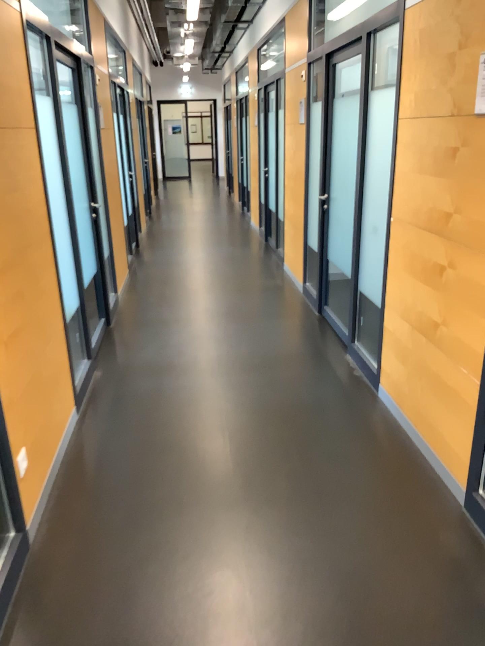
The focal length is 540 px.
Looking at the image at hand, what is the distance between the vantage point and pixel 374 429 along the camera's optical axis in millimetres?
2916

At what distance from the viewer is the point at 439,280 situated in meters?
2.41

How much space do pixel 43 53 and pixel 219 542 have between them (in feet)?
8.97

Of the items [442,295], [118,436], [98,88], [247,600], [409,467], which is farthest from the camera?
[98,88]

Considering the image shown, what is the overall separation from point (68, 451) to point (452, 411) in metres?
1.87

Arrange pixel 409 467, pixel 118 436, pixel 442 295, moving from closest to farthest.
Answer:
pixel 442 295 → pixel 409 467 → pixel 118 436

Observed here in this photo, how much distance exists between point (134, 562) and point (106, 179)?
334 centimetres

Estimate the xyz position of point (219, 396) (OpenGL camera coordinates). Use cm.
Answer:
(-13, -50, -334)

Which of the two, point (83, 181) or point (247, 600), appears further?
point (83, 181)

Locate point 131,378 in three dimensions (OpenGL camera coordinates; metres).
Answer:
(-0.73, -0.42, -3.61)

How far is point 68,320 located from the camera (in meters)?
2.99

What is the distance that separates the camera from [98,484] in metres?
2.52

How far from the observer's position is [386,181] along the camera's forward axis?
10.5 feet

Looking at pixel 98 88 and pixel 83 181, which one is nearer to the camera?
pixel 83 181

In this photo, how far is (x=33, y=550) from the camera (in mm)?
2137

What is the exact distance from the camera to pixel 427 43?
241 cm

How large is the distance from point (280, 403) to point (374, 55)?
7.22 ft

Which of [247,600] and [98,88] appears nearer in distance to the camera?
[247,600]

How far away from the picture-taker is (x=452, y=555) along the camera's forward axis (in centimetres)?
206

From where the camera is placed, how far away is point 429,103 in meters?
2.40

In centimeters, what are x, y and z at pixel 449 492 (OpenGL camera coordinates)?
(91, -77, -237)

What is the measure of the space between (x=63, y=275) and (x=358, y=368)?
194 cm

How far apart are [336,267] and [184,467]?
232cm
